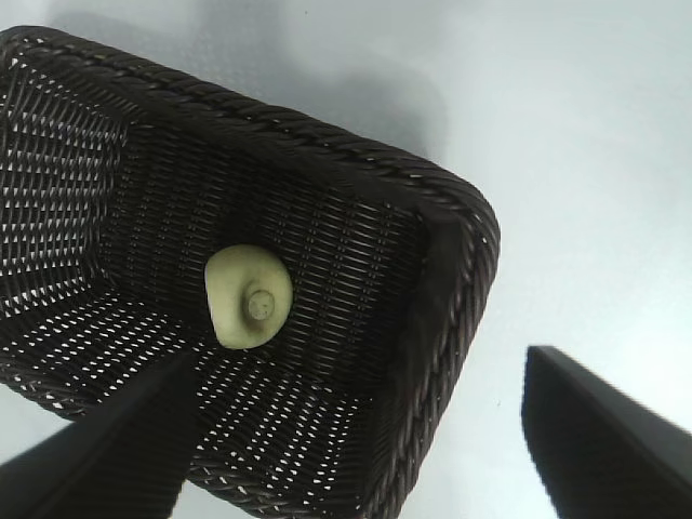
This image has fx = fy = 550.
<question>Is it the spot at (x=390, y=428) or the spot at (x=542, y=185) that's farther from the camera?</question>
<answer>the spot at (x=542, y=185)</answer>
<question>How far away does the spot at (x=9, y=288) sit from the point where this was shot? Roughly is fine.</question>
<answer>33 centimeters</answer>
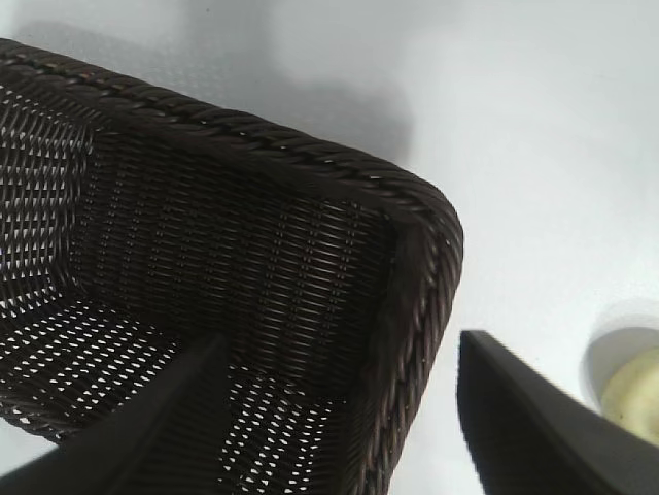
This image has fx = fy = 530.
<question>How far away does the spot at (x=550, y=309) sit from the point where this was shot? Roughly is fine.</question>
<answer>30 centimeters</answer>
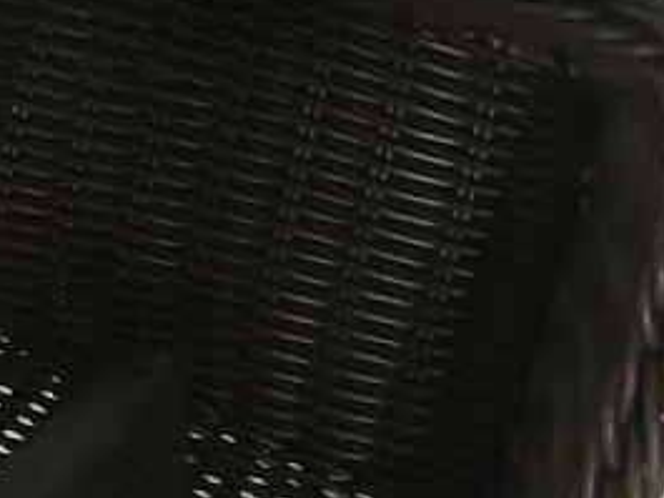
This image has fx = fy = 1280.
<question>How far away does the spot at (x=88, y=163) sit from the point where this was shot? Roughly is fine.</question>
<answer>35 centimeters</answer>
